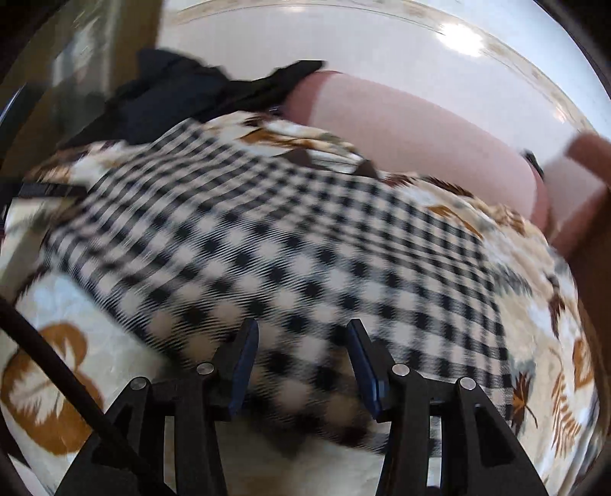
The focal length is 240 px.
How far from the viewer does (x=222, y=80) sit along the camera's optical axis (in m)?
0.44

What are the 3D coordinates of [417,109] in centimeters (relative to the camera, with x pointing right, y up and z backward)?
(28.1, 36.7, -42.5)

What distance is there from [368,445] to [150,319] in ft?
0.47

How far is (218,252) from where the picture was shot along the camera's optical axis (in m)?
0.16

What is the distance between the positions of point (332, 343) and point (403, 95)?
23.68 inches

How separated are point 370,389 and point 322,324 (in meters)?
0.07

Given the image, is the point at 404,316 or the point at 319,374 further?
the point at 404,316

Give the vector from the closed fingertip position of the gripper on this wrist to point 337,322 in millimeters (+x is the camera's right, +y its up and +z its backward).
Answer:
(22, -2, -14)

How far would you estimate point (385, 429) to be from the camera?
10.2cm

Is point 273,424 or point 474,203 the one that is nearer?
point 273,424

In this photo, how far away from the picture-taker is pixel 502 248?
12.45 inches

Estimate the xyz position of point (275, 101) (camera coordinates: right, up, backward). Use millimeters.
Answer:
(-67, 419, -505)

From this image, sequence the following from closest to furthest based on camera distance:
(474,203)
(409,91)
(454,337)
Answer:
(454,337) → (474,203) → (409,91)

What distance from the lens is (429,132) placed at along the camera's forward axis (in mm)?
425

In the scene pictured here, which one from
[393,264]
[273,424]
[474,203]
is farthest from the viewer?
[474,203]

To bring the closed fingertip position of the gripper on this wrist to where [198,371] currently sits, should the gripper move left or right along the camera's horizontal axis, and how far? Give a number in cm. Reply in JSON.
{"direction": "left", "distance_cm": 3.8}

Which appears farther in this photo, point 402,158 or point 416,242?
point 402,158

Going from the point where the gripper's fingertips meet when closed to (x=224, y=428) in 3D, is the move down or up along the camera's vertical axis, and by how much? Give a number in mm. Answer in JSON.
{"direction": "down", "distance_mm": 60}

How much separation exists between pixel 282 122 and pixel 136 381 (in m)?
0.54

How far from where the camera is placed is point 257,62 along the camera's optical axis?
0.65 meters

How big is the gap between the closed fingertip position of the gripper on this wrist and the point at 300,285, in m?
0.04

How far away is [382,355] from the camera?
8.6 centimetres

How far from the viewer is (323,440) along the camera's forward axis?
0.355 ft

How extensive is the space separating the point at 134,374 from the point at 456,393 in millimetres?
173

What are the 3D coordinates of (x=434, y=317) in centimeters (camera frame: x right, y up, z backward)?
(10.2, -4.2, -15.5)

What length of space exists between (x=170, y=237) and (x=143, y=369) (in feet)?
0.33

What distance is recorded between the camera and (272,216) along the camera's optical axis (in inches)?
7.89
